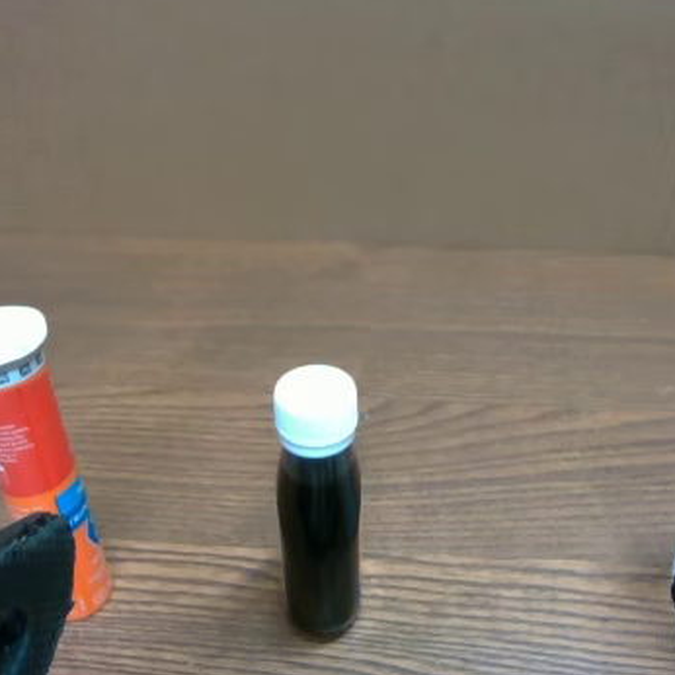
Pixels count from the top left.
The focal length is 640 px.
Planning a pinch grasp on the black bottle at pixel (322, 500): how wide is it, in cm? It's about 2.9 cm across.
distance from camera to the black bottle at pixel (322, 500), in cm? It's 22.0 cm away.
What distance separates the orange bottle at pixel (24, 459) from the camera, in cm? Roughly 21.9 cm from the viewpoint.
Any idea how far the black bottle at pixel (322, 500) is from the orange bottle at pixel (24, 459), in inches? Just about 4.1 in.
